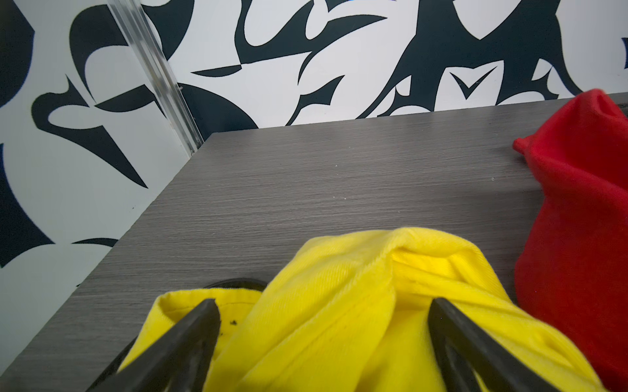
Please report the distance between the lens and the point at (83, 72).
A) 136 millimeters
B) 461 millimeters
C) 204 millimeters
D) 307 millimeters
D)

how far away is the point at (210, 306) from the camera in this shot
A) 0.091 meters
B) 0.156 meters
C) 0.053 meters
A)

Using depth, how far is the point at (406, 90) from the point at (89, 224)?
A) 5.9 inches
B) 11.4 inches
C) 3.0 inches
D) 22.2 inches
D)

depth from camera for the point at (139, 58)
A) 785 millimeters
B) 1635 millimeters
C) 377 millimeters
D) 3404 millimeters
C)

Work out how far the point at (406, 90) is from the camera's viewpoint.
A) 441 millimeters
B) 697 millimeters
A)

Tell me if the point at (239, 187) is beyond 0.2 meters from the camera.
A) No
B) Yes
B)

